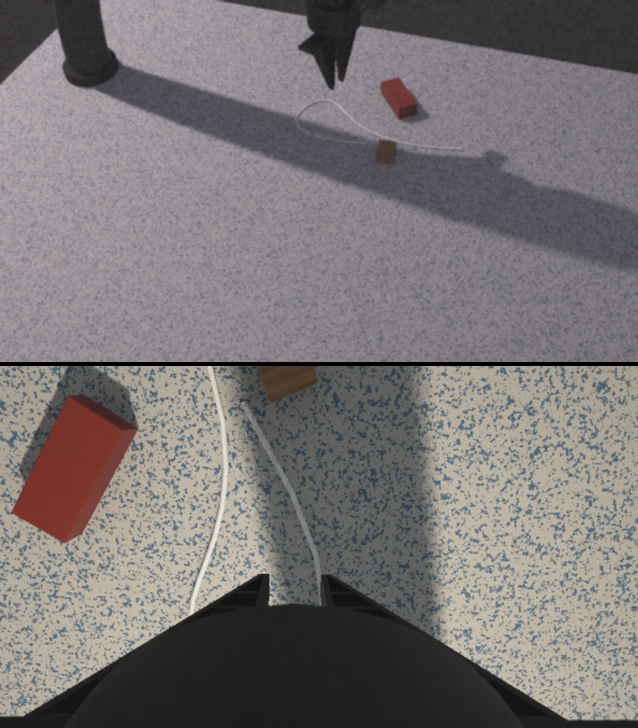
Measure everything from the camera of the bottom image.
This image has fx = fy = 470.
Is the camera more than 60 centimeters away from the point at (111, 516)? No
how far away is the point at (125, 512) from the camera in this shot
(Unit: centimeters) Roughly 26.2 centimeters
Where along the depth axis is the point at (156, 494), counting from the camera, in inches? Roughly 10.2 inches
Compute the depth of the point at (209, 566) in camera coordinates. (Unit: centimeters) Roughly 27.3 centimeters
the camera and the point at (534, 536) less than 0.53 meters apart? Yes
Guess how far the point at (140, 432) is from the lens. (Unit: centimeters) Roughly 25.0 centimeters
